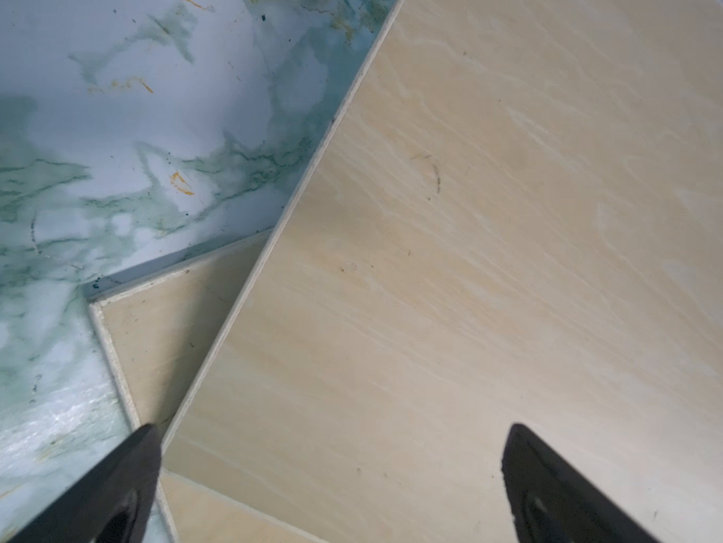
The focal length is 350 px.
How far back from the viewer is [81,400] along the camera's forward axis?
132mm

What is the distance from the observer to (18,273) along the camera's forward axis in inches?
4.32

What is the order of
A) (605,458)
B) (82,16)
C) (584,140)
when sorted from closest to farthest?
(82,16) < (584,140) < (605,458)

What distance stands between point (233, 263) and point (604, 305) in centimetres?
20.0

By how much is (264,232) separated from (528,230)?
5.35 inches

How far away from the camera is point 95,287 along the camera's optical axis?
0.13 m

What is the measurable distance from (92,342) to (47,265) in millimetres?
33

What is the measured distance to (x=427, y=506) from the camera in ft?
0.69

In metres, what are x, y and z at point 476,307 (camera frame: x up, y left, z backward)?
(-0.016, -0.057, -0.190)

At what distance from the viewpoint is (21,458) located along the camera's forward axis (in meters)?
0.12

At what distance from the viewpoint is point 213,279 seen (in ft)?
0.53

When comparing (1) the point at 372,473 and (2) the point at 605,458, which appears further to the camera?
(2) the point at 605,458

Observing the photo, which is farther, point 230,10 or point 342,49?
point 342,49

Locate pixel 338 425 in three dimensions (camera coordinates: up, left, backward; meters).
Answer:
(-0.073, 0.013, -0.186)

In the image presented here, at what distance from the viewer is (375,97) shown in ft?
0.51

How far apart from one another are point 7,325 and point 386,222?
0.15m

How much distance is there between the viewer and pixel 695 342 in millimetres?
232

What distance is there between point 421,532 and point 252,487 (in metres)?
0.10

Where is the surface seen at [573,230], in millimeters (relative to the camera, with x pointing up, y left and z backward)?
(21, -108, -196)

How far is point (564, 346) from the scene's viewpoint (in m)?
0.21

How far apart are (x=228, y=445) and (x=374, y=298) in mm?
98

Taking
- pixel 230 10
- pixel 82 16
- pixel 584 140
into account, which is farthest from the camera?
pixel 584 140

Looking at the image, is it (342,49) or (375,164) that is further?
(342,49)
